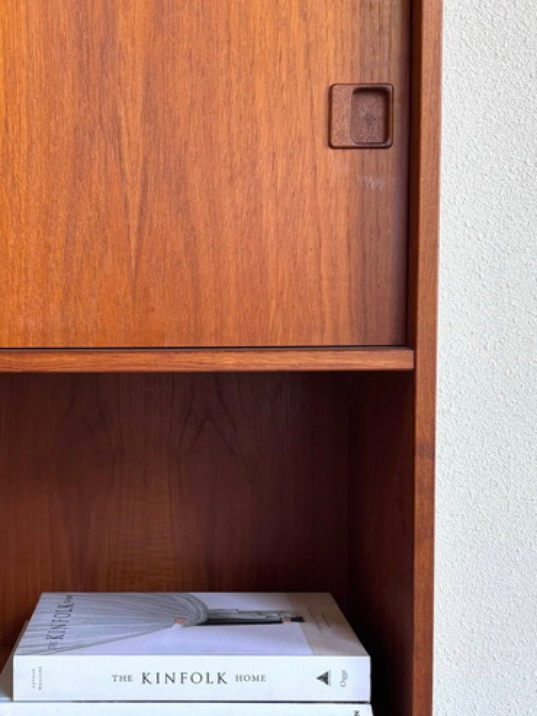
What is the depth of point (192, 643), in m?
1.02
